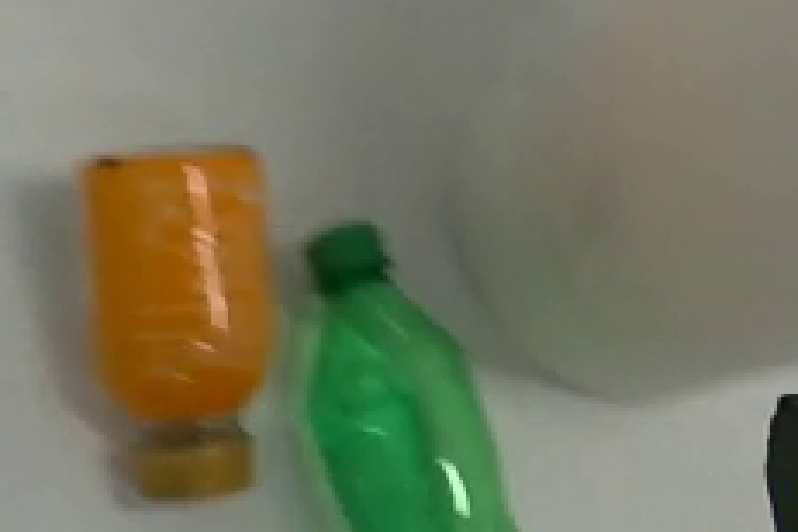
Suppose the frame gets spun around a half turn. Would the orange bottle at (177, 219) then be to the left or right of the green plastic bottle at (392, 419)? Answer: Right.
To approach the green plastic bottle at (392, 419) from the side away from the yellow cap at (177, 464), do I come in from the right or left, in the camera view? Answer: Right.
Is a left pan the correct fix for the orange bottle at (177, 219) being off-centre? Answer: Yes.
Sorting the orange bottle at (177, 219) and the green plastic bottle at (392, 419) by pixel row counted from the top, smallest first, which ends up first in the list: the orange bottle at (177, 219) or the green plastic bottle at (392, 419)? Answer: The orange bottle.
